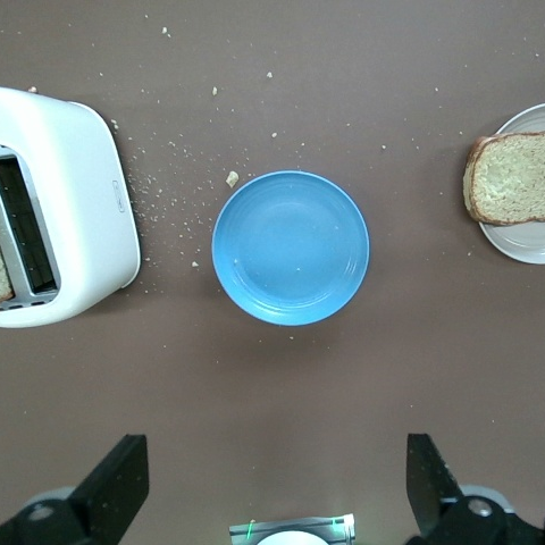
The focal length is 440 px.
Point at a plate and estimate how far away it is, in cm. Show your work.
Position in the image: (288, 235)
Edge pixels: (212, 248), (368, 248)
Size in pixels = 368 − 212 = 156 px
Actual size ≈ 19.7 cm
Distance = focal length × actual size / size in pixels = 440 × 19.7 / 156 = 55.6 cm
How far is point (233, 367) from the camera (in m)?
0.621
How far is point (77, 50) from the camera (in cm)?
51.3
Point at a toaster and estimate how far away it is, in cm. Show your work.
Position in the image: (39, 153)
Edge pixels: (7, 88), (67, 317)
Size in pixels = √((67 − 7)² + (317 − 88)²) = 237 px
Actual size ≈ 21.2 cm
Distance = focal length × actual size / size in pixels = 440 × 21.2 / 237 = 39.4 cm
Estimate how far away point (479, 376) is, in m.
0.633
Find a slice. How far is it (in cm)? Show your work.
Position in the image: (516, 170)
Edge pixels: (516, 133), (523, 223)
Size in pixels = √((523 − 516)² + (223 − 133)²) = 90 px
Actual size ≈ 10.7 cm
Distance = focal length × actual size / size in pixels = 440 × 10.7 / 90 = 52.3 cm
